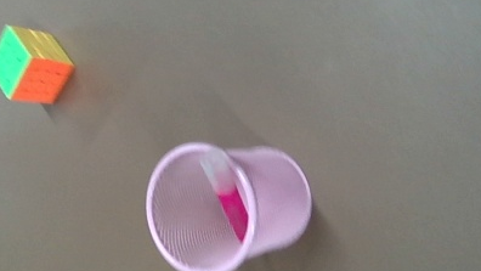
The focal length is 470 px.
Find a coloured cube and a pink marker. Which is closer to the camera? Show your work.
Coloured cube: at (28, 66), depth ≈ 49.9 cm
Pink marker: at (232, 210), depth ≈ 34.2 cm
Comparison: 34.2 < 49.9
Closer to the camera: pink marker
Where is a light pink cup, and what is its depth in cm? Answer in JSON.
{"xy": [284, 203], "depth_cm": 33.3}
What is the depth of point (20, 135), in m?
0.607
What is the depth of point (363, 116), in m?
0.343
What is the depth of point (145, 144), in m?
0.474
